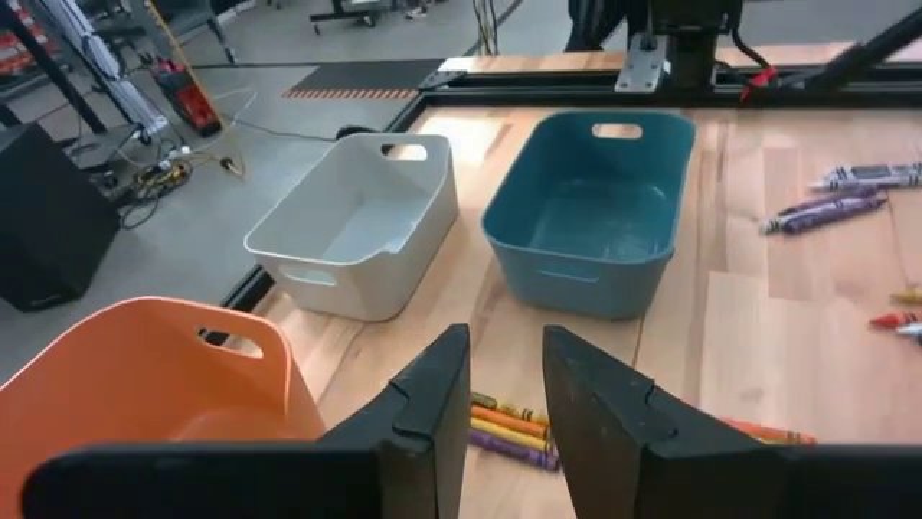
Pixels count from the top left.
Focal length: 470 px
**Question:** An arm moving in from the image's right side grabs the first object it reaches horizontally. Which is it, the purple crayon at pixel (846, 208) or the yellow crayon at pixel (484, 426)?
1) the yellow crayon
2) the purple crayon
**Answer:** 2

**Question:** With a horizontal ruler's zero at the left edge of the photo, which has the larger reading, the purple crayon at pixel (846, 208) or the yellow crayon at pixel (484, 426)?
1) the purple crayon
2) the yellow crayon
**Answer:** 1

**Question:** With y measured upward from the image's bottom edge, which of the yellow crayon at pixel (484, 426) or the purple crayon at pixel (846, 208) comes first when sorting by y ascending?
1) the yellow crayon
2) the purple crayon
**Answer:** 1

